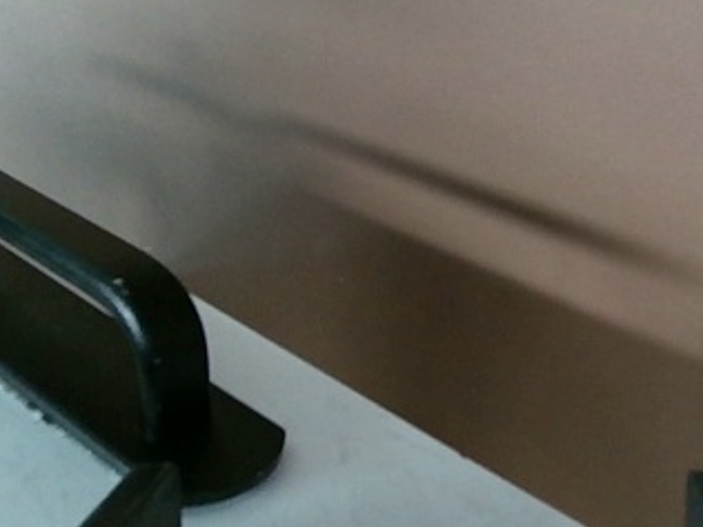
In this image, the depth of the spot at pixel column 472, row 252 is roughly 0.31 metres.
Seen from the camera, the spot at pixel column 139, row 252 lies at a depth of 0.18 metres.
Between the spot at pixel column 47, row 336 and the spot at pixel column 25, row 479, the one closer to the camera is the spot at pixel column 25, row 479.
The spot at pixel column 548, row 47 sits 0.26 metres from the camera.
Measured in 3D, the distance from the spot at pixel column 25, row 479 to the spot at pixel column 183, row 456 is 0.03 metres.
